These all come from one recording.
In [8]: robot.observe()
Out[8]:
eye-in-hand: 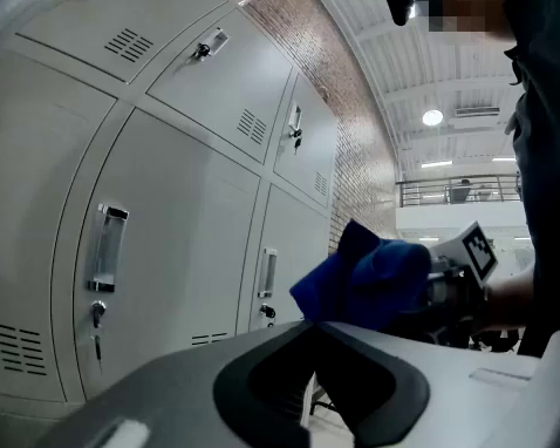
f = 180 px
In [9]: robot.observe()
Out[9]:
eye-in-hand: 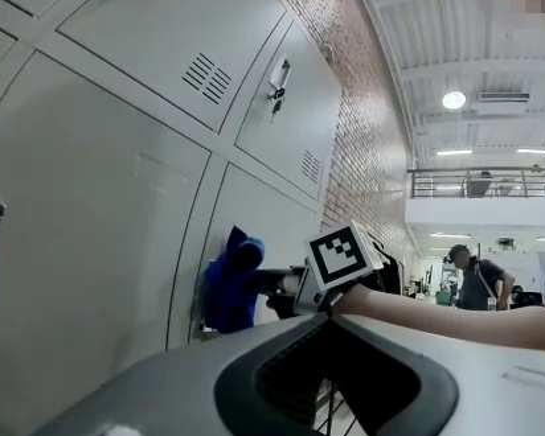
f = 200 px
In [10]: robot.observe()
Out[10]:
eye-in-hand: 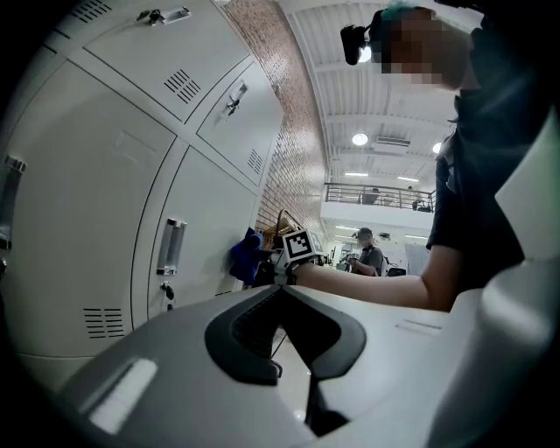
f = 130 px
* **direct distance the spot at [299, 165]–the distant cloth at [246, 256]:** 85.0 in
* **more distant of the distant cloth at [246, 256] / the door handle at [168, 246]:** the distant cloth
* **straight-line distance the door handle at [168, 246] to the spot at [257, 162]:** 14.2 in
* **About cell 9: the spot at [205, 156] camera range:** 11.2 in
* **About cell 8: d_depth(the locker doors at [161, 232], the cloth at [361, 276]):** 4.7 in
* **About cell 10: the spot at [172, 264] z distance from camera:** 8.1 in
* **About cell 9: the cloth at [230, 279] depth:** 10.7 in
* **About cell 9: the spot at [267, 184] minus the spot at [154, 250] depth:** 5.3 in
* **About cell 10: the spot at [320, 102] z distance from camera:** 114.2 in
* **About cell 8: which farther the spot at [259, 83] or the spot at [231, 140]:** the spot at [259, 83]
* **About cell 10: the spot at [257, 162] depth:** 16.8 in
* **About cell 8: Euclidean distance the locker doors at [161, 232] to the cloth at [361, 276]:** 10.5 in
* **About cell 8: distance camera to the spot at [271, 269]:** 15.4 in
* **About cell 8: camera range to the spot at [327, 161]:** 24.3 in
